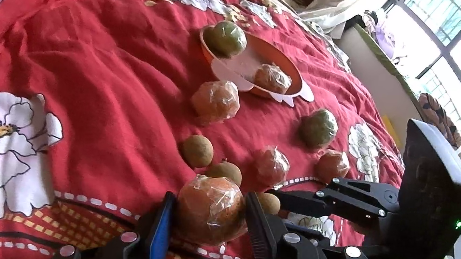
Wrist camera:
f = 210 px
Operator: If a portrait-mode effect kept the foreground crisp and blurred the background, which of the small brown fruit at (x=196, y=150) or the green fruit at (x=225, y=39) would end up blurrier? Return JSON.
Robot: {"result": "the green fruit"}
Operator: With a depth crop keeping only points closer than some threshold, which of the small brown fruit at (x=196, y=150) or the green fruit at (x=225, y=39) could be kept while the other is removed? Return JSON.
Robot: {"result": "the small brown fruit"}
